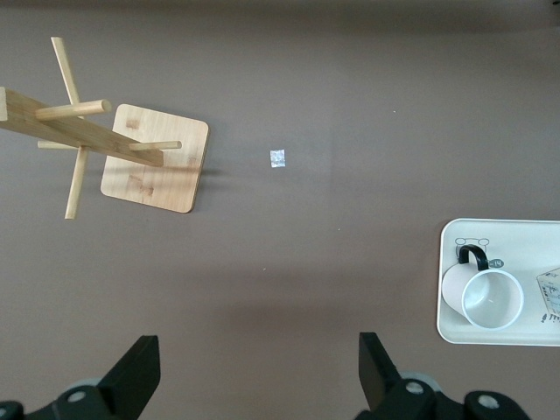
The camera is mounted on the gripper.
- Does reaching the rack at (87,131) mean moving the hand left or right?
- Left
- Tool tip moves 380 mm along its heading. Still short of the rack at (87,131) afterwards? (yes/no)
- No
